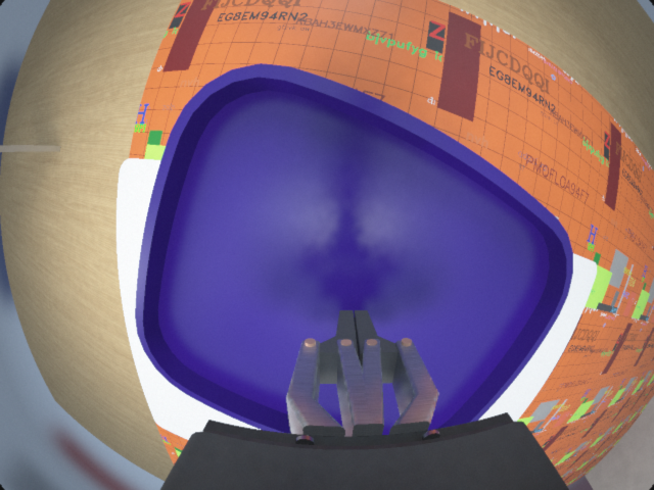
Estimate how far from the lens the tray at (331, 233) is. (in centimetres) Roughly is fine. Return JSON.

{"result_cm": 14}

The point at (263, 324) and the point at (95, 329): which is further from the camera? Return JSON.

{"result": "point at (95, 329)"}

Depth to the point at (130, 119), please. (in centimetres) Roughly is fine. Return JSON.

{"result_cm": 99}

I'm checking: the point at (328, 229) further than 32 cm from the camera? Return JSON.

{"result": false}

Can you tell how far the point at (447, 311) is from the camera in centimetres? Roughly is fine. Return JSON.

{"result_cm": 14}

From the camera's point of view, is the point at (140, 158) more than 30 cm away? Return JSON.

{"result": false}

